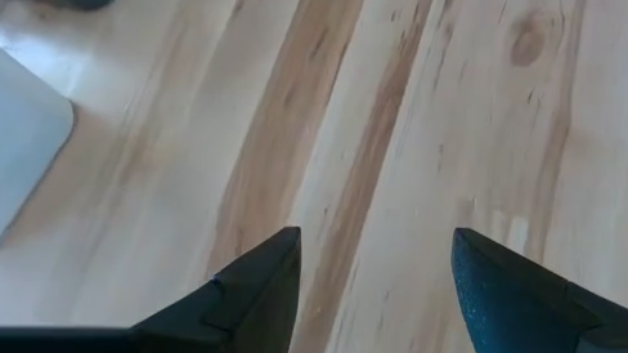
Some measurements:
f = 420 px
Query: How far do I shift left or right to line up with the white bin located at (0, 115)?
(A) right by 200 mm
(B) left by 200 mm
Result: (B)
